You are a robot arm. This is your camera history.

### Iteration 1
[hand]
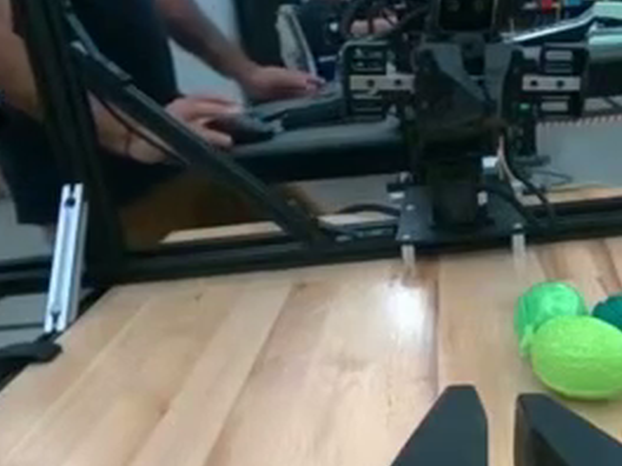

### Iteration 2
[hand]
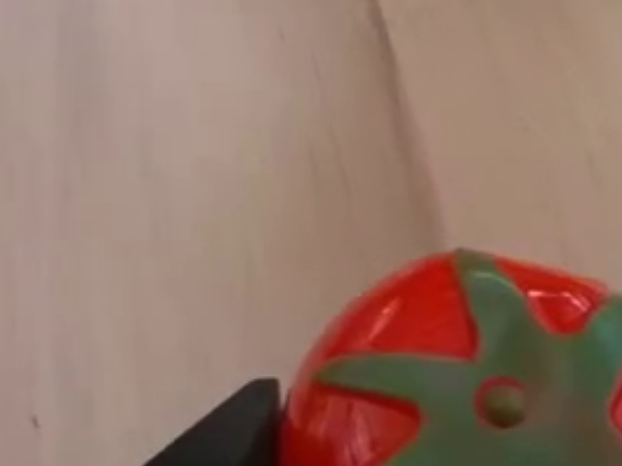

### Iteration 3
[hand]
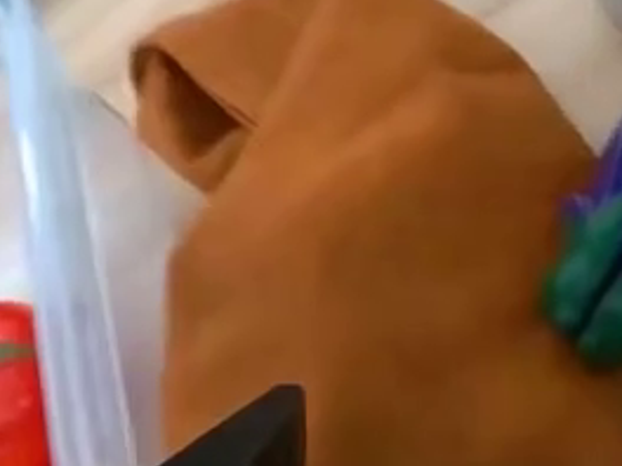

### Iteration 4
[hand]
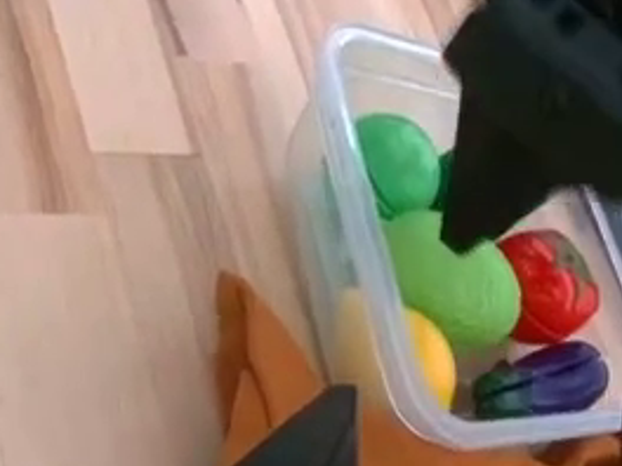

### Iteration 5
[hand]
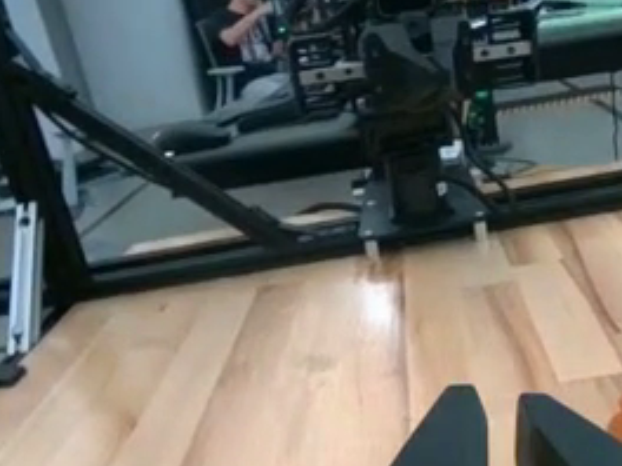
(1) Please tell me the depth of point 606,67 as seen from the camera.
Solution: 101.9 centimeters
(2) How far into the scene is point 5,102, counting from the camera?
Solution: 75.1 centimeters
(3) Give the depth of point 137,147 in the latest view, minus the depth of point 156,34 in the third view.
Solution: 56.7 centimeters
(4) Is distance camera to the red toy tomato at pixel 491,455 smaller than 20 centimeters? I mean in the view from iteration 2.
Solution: Yep
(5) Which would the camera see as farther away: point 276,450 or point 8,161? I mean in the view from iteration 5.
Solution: Point 8,161
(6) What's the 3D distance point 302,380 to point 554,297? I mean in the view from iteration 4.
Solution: 14.3 centimeters
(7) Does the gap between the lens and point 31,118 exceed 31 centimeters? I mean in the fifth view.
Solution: Yep
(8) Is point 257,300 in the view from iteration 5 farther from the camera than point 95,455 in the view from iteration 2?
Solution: Yep
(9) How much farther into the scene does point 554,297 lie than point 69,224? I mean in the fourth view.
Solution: 4.7 centimeters
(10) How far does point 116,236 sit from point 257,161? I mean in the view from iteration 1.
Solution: 36.8 centimeters
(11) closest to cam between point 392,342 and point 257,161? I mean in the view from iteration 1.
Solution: Point 392,342
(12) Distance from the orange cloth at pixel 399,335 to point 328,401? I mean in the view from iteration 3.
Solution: 1.7 centimeters
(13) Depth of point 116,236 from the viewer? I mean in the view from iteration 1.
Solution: 81.5 centimeters
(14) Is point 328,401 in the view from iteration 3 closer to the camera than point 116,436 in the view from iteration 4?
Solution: Yep
